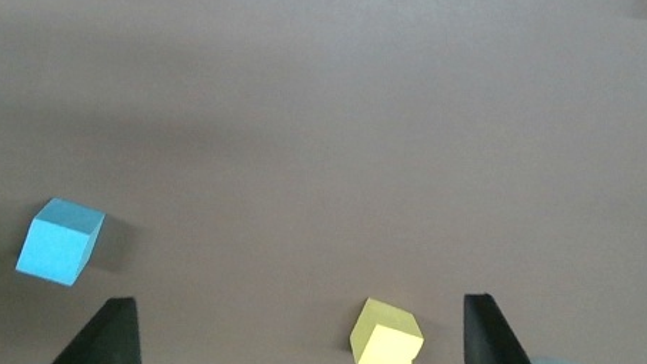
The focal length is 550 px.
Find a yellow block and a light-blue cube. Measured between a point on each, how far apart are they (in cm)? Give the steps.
Yellow block: at (387, 340), depth ≈ 63.4 cm
Light-blue cube: at (64, 230), depth ≈ 56.7 cm
Difference in the image plane ≈ 36.7 cm
Depth difference = 63.4 − 56.7 = 6.7 cm
Total distance = √(difference in the image plane² + depth difference²) = √(36.7² + 6.7²) = 37.3 cm
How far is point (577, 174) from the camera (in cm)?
68.4
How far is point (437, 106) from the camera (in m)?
0.647
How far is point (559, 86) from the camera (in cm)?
65.9
